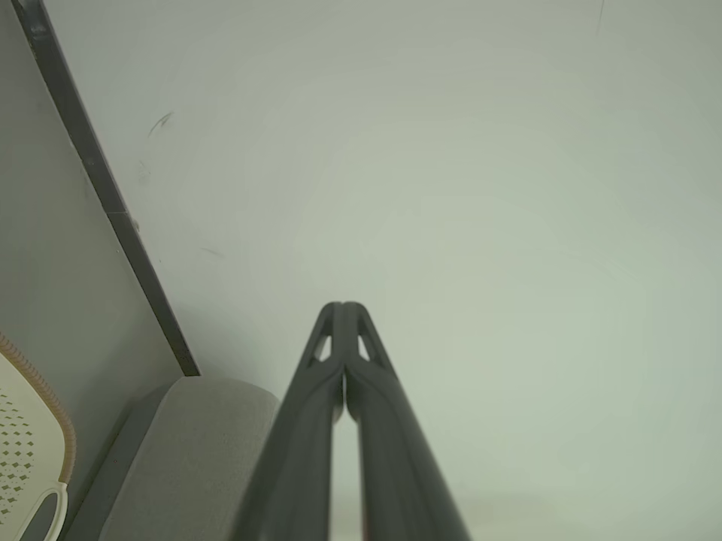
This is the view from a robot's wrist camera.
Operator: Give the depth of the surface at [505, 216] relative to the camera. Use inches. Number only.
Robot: 16.8
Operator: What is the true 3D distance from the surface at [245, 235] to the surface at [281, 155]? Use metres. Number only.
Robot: 0.119
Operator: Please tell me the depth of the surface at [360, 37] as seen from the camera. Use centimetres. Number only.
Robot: 36.4
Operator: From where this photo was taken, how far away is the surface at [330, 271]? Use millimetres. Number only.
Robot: 480
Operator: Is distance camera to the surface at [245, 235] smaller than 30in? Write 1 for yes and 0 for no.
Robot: 1
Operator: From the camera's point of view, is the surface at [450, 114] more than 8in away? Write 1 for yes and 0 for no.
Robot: 1
